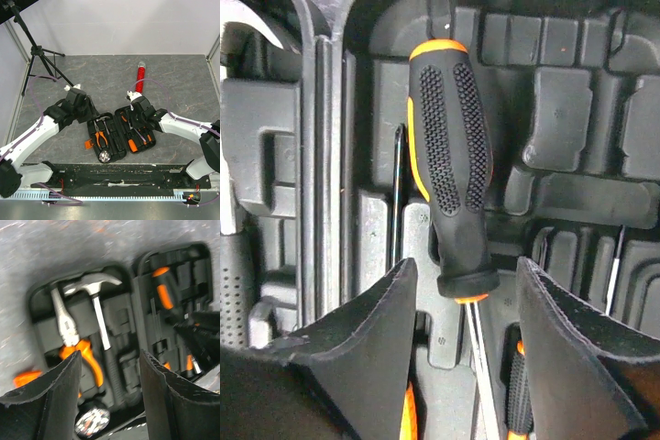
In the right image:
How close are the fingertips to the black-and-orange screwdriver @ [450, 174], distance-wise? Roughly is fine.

~4 cm

